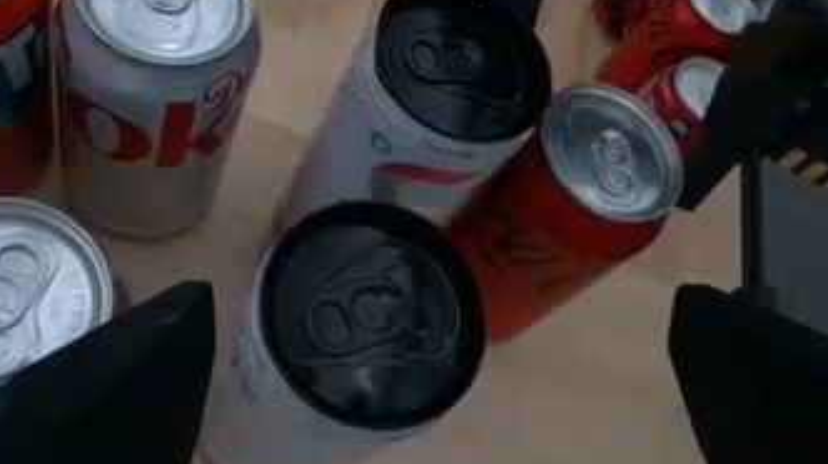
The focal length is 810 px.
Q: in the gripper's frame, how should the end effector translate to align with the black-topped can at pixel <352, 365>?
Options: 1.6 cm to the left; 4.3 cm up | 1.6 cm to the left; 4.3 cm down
1.6 cm to the left; 4.3 cm down
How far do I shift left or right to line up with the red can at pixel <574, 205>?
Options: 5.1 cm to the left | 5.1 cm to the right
5.1 cm to the right
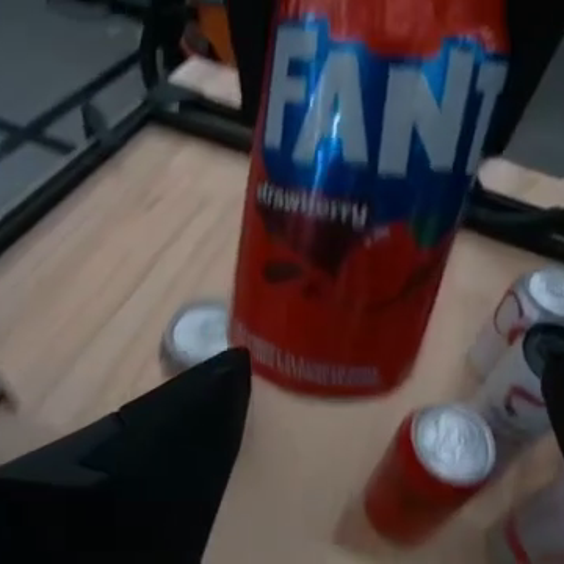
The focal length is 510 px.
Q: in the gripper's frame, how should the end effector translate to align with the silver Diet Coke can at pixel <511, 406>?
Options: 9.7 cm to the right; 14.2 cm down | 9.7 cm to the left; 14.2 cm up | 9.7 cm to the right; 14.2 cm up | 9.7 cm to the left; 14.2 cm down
9.7 cm to the right; 14.2 cm down
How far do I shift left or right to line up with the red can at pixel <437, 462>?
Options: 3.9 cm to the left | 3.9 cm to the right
3.9 cm to the right
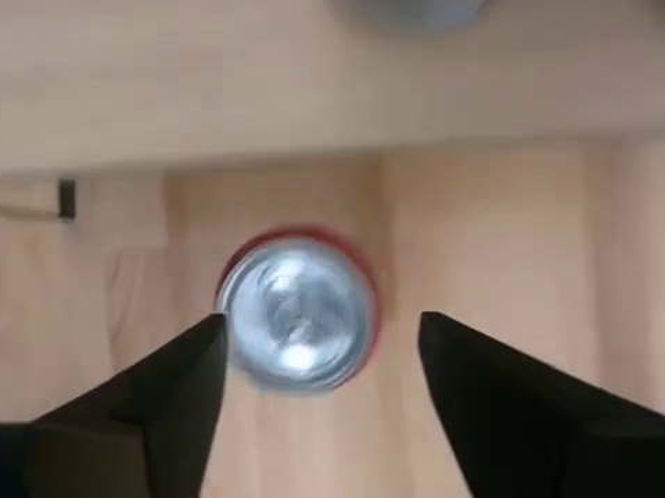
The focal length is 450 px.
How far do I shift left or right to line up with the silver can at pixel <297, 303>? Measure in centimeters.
0.6 cm to the left.
